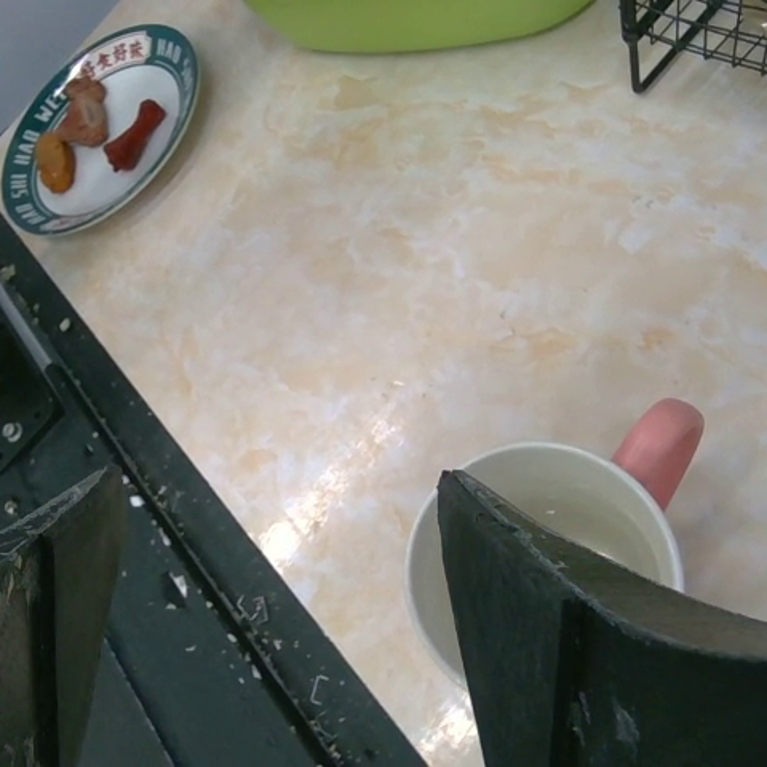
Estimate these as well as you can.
Prompt: Cutting the print down the middle and keeping only the right piece, would you still have most of the white cup?
A) yes
B) no
Response: A

Prompt: If a spotlight crossed the photo starting at the left edge, would it light the white cup after or before lighting the centre?
A) before
B) after
Response: B

